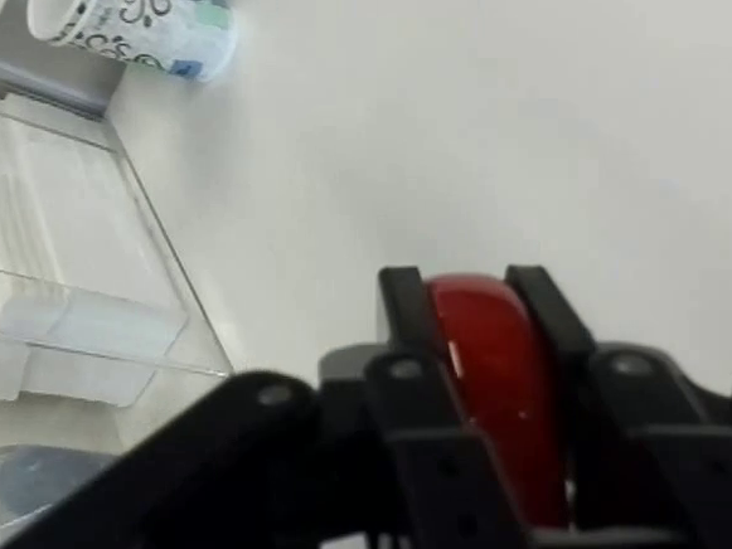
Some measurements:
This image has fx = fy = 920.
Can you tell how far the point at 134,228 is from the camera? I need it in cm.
~66.5 cm

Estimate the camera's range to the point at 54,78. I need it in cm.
~76.4 cm

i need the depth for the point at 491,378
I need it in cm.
~14.2 cm

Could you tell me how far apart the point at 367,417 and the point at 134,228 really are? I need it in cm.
~56.7 cm

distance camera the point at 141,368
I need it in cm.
~62.2 cm

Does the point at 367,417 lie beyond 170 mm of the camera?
No

